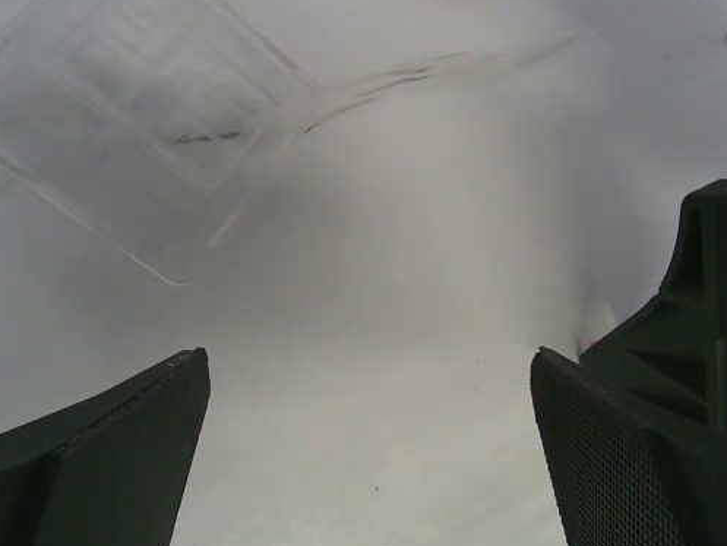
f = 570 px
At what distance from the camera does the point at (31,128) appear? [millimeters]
183 millimeters
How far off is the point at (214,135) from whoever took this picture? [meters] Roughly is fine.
0.21 meters
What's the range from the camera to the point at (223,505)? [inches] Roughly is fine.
8 inches
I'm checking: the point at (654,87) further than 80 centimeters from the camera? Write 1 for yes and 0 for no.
0
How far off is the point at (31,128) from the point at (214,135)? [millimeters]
58 millimeters
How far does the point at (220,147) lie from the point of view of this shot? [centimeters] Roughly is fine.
21 centimeters
